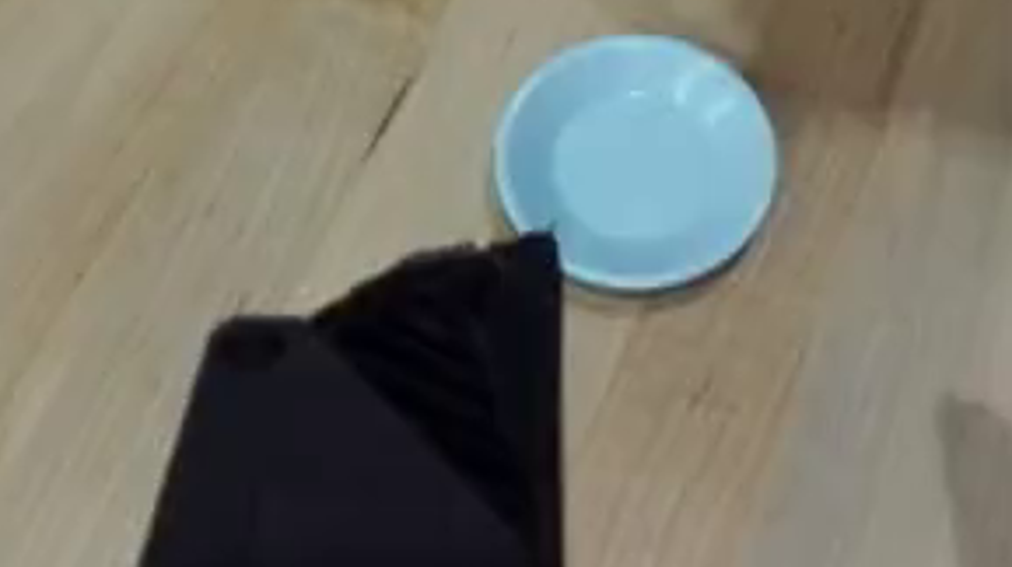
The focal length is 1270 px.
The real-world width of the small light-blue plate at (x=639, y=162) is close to 79 millimetres.
